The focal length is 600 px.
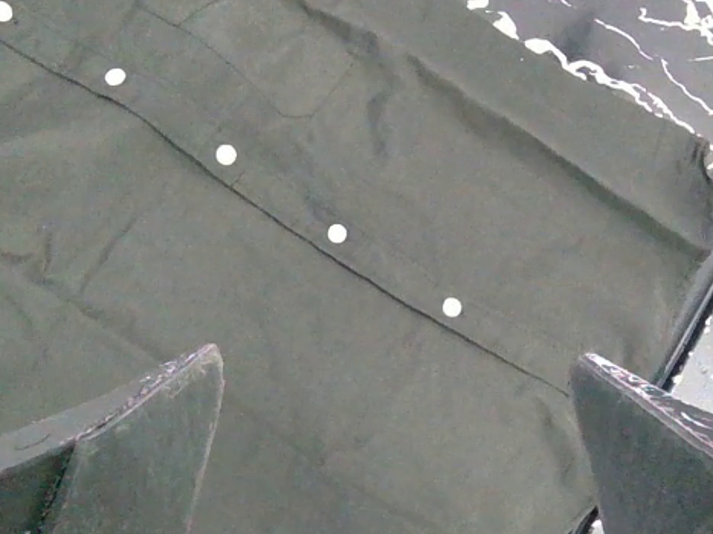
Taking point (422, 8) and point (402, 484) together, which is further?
point (422, 8)

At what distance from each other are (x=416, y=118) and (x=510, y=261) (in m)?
0.120

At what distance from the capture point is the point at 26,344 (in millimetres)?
357

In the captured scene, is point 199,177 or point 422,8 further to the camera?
point 422,8

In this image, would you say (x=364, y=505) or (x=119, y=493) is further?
(x=364, y=505)

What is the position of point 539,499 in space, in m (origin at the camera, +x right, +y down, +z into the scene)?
(0.114, 0.145, 0.358)

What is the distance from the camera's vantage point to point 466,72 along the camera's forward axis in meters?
0.430

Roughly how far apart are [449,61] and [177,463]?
1.236 ft

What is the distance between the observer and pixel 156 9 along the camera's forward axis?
402 millimetres

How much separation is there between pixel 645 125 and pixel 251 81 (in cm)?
28.9

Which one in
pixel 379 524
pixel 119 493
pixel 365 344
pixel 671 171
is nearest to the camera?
pixel 119 493

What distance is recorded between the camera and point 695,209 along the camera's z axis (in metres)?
0.396

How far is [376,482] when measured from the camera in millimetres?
349

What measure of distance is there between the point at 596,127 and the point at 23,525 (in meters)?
0.437

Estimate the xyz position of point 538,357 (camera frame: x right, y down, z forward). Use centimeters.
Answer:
(11.9, 5.9, 38.0)

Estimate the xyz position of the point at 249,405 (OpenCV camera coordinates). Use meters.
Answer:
(-0.063, 0.082, 0.358)

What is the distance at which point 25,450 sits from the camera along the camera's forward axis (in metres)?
0.086

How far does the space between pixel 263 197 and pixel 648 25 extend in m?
0.336

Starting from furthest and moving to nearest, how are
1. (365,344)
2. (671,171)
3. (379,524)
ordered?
(671,171) → (365,344) → (379,524)

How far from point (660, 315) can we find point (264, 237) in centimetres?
27.2

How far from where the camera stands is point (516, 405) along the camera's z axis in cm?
37.1

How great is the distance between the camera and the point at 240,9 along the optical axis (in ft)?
1.359

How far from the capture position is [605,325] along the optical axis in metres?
0.390
